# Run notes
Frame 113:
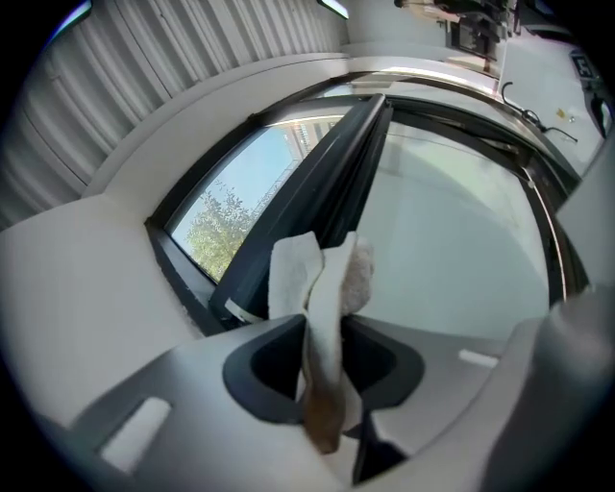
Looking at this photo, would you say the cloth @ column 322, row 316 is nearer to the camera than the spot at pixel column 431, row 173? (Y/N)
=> Y
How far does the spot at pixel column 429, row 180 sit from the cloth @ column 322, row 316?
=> Roughly 42.6 cm
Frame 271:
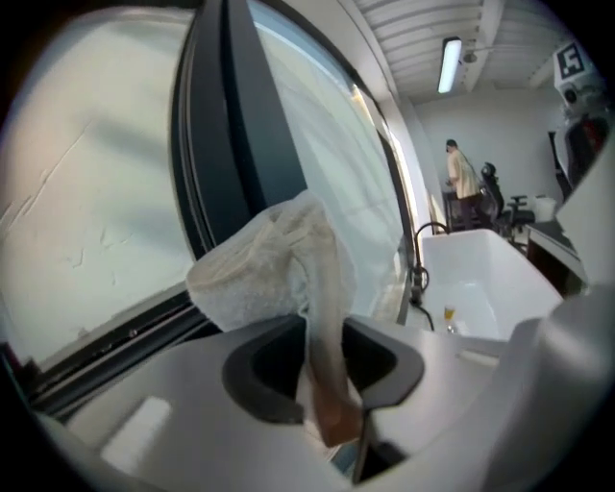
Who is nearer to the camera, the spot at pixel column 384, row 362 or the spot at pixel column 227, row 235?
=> The spot at pixel column 384, row 362
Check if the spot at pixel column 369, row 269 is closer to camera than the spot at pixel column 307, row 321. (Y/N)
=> N
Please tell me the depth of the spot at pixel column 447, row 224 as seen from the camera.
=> Roughly 206.8 cm
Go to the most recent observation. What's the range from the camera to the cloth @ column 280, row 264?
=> Roughly 9.5 cm
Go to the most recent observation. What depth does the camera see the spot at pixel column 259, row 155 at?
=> Roughly 10.7 cm
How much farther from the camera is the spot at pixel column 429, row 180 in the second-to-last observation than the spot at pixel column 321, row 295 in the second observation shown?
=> 21.0 cm
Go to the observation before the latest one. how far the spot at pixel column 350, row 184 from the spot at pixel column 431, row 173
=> Roughly 30.5 cm
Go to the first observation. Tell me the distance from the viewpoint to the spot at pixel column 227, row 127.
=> Roughly 68.5 cm
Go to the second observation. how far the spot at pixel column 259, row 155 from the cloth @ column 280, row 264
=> Roughly 9.3 cm
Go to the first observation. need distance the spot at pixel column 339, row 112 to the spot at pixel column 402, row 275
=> Roughly 77.2 cm
